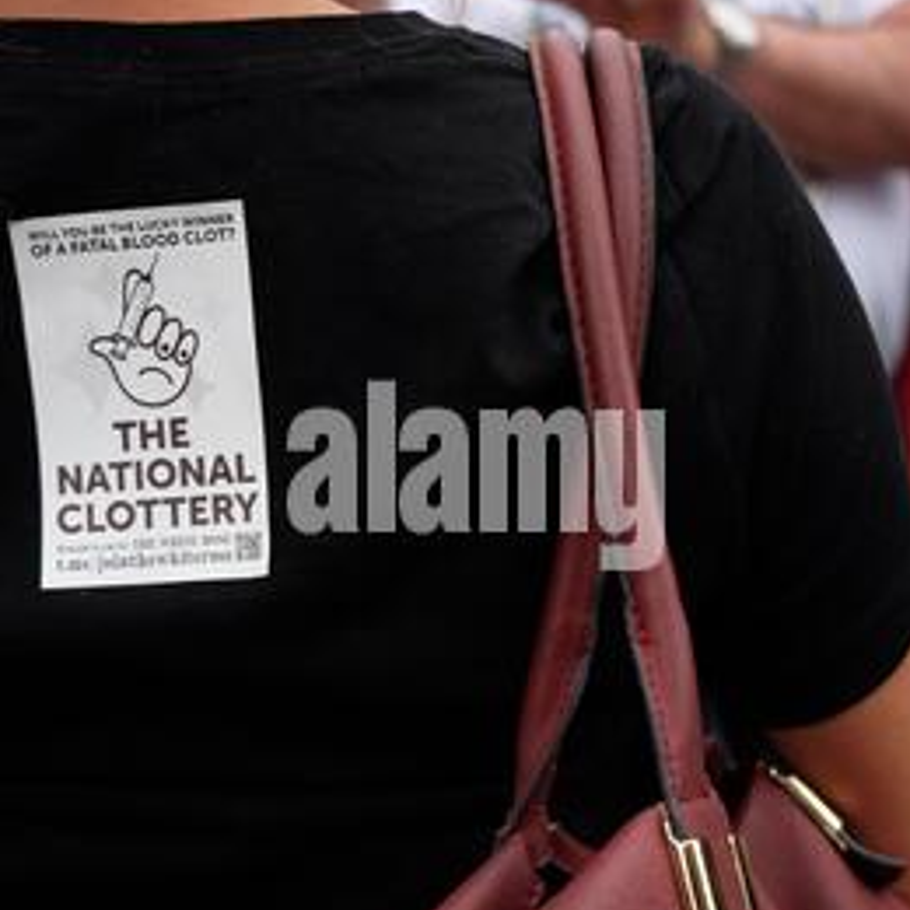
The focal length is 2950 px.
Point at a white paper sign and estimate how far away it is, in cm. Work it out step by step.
Location: (145, 397)
Edge pixels: (127, 211), (162, 582)
Apparent size = sqrt((162 - 127)^2 + (582 - 211)^2) = 373 px
Real size: about 10.4 cm
Distance from the camera = focal length * real size / apparent size = 2950 * 10.4 / 373 = 82.3 cm
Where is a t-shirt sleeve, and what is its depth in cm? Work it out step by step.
Location: (792, 432)
Edge pixels: (708, 82), (841, 705)
Apparent size = sqrt((841 - 708)^2 + (705 - 82)^2) = 637 px
Real size: about 18.4 cm
Distance from the camera = focal length * real size / apparent size = 2950 * 18.4 / 637 = 85.2 cm
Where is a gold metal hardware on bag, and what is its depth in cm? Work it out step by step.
Location: (838, 831)
Edge pixels: (768, 764), (890, 883)
Apparent size = sqrt((890 - 768)^2 + (883 - 764)^2) = 170 px
Real size: about 5.2 cm
Distance from the camera = focal length * real size / apparent size = 2950 * 5.2 / 170 = 90.2 cm
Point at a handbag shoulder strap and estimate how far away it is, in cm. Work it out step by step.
Location: (607, 376)
Edge pixels: (600, 33), (677, 817)
Apparent size = sqrt((677 - 600)^2 + (817 - 33)^2) = 788 px
Real size: about 21.7 cm
Distance from the camera = focal length * real size / apparent size = 2950 * 21.7 / 788 = 81.2 cm
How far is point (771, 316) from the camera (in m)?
0.832
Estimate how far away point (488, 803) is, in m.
0.849
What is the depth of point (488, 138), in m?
0.817
